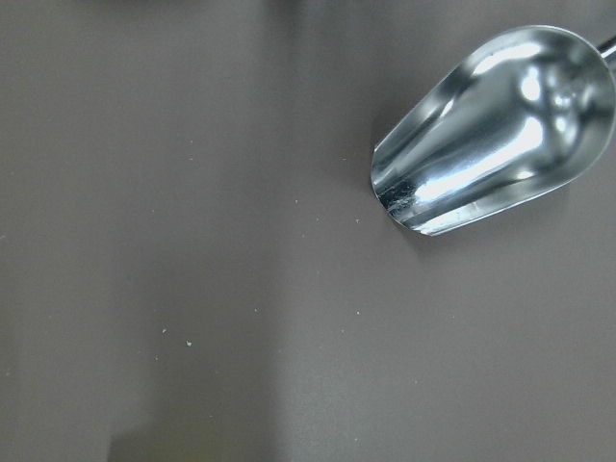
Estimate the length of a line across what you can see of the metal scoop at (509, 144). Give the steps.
Physical size ≈ 10.3 cm
Edges: (465, 57), (537, 199)
Size in the image = √((537 − 465)² + (199 − 57)²) = 159 px
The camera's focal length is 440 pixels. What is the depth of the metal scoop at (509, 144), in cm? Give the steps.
Depth = focal length × physical size / size in the image = 440 × 10.3 / 159 = 28.5 cm
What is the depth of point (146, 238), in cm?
30.8
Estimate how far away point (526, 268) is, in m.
0.307
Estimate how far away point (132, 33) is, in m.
0.307
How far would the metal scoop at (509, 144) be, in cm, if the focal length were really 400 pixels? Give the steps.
Depth = focal length × physical size / size in the image = 400 × 10.3 / 159 = 25.9 cm
